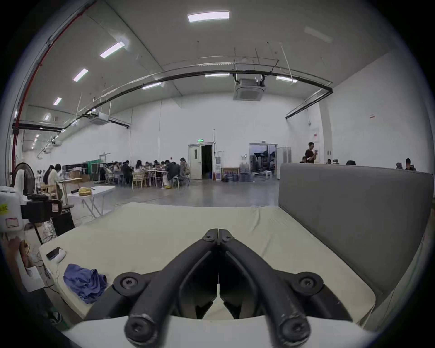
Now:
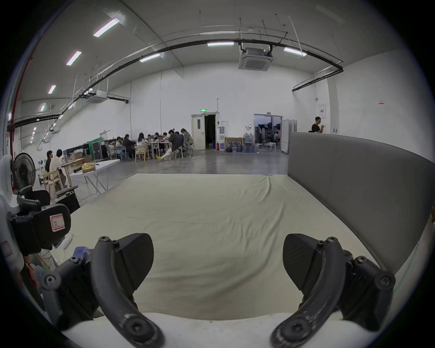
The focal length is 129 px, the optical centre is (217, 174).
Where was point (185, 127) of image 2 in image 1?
[184, 156]
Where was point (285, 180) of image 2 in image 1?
[275, 212]
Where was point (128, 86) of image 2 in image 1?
[129, 111]
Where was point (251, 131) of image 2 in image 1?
[246, 160]
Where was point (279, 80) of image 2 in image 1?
[272, 109]
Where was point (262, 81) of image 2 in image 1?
[256, 110]
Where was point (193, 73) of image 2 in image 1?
[191, 103]
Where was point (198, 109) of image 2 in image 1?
[195, 139]
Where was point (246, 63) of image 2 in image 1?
[240, 93]
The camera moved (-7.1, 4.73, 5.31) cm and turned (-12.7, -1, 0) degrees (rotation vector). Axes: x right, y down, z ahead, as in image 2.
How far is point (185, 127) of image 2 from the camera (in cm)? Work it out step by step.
Same point in image 1: (184, 156)
Lens distortion: small
Corrected for the turn = (184, 156) rotated by (12.7, 1, 0) degrees = (185, 126)
Disparity in y = 126 - 127 = -1 px, too small to triangulate
Depth ≈ 696.3 cm
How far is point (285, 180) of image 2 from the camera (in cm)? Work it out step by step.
Same point in image 1: (275, 212)
Lens distortion: too large to triangulate
Depth ≈ 121.8 cm
